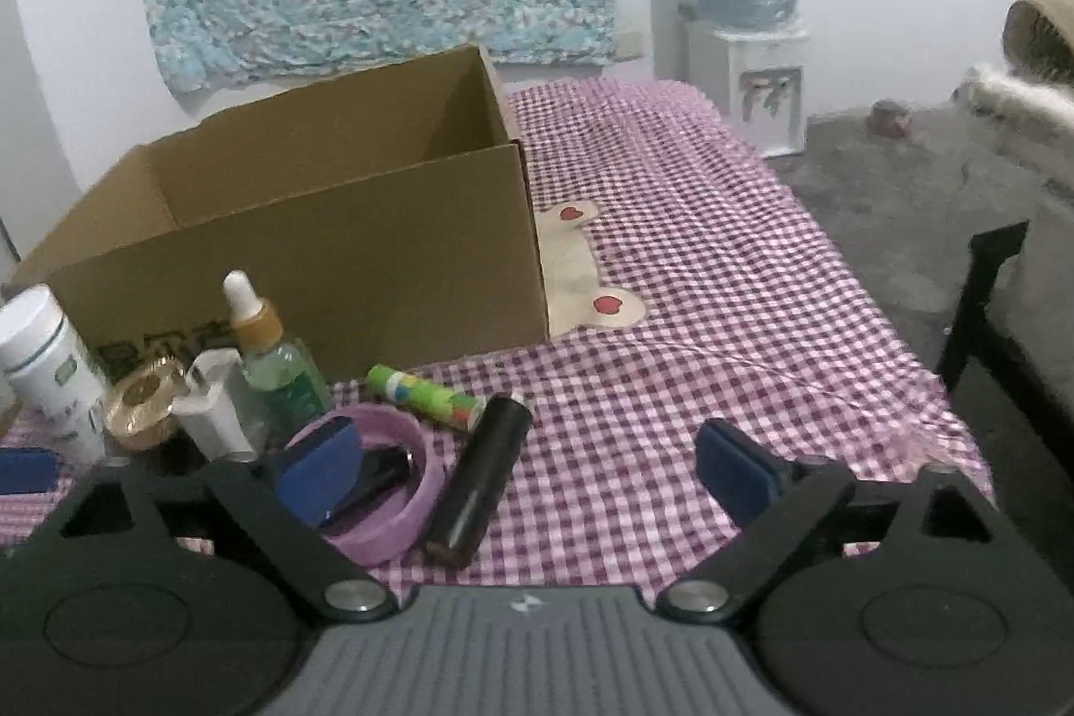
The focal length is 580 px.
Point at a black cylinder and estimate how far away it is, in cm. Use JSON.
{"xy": [464, 513], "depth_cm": 23.1}
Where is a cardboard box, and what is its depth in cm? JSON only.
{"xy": [369, 200], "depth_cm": 26.4}
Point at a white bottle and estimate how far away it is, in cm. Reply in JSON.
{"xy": [50, 369], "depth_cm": 24.0}
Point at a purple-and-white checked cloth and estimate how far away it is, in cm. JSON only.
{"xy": [762, 334], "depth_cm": 31.0}
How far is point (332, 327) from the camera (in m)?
0.31
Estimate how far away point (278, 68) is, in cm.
141.8
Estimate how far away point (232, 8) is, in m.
1.30
